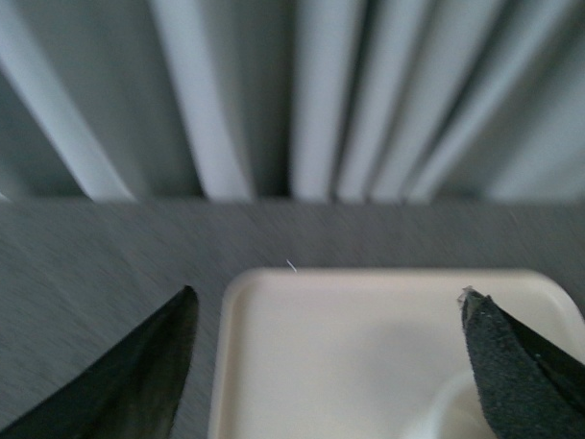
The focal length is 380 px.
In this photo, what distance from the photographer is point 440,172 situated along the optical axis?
1.319 feet

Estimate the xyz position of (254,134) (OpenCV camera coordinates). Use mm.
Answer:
(-39, -86, 390)

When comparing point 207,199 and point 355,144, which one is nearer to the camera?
point 355,144

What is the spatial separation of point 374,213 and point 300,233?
8.4 cm

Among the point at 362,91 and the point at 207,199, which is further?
the point at 207,199

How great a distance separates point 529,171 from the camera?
399mm

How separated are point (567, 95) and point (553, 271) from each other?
6.51 inches

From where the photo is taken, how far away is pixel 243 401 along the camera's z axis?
0.955ft

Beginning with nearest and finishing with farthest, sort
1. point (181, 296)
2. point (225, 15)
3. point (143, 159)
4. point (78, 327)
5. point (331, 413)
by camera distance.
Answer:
point (181, 296) < point (225, 15) < point (331, 413) < point (78, 327) < point (143, 159)

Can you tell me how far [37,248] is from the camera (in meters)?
0.367

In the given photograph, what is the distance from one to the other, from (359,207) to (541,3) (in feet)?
0.738

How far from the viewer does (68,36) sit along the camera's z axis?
27.9 cm

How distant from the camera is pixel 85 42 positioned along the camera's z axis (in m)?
0.291

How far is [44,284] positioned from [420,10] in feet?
1.250

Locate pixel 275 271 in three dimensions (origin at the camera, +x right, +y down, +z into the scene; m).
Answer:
(-0.016, 0.049, 0.360)

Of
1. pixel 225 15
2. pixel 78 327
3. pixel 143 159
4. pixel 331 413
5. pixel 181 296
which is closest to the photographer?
pixel 181 296

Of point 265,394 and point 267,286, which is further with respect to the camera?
point 267,286

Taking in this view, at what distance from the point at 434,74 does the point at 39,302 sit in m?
0.387

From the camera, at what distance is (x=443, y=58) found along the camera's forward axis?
29.4 cm

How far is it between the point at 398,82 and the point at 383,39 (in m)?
0.043

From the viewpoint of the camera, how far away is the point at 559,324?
0.337 m

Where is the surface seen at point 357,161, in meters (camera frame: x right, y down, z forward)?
(0.066, -0.058, 0.390)

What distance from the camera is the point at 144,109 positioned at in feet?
1.190
